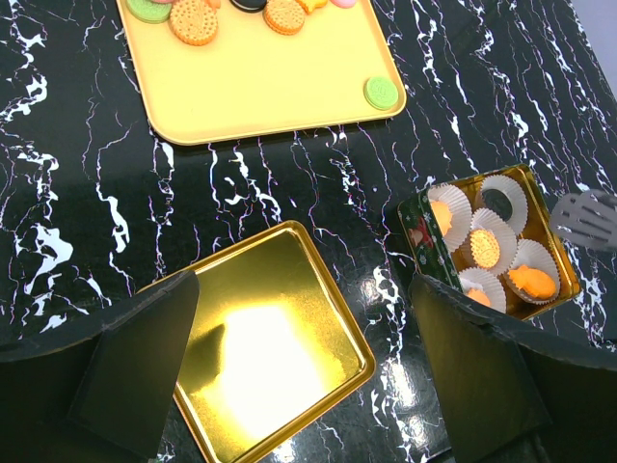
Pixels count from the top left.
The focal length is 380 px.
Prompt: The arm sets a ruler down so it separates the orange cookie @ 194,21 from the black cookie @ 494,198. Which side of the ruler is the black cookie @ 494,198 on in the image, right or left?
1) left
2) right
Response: 2

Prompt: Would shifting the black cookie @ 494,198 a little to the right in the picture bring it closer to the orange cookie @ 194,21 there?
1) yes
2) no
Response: 2

